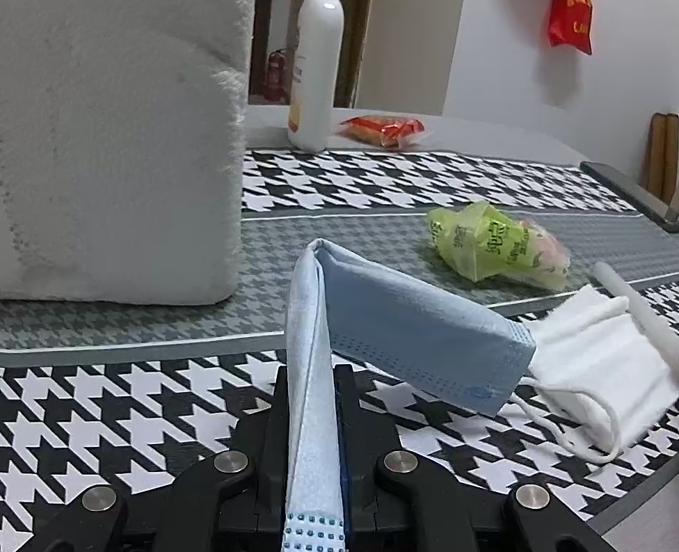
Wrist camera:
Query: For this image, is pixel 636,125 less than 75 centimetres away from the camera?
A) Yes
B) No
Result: B
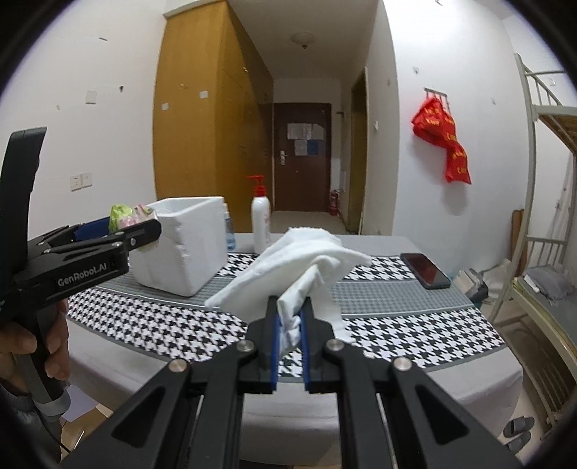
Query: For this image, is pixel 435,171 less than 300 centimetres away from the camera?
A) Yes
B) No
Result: A
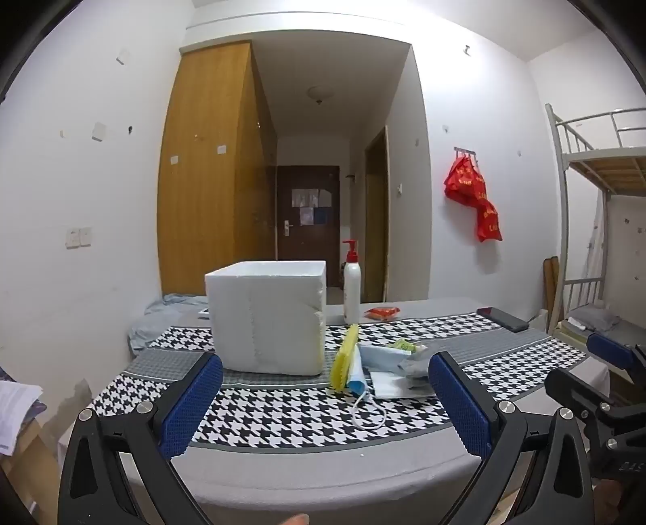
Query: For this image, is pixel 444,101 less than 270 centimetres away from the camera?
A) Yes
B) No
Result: A
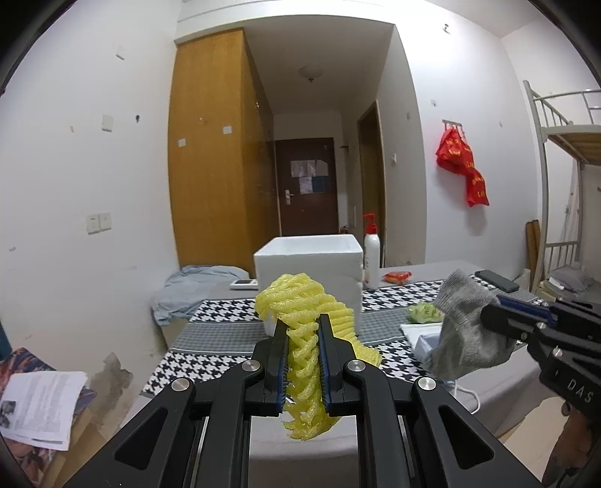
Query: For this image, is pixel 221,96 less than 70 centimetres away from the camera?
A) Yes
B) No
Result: B
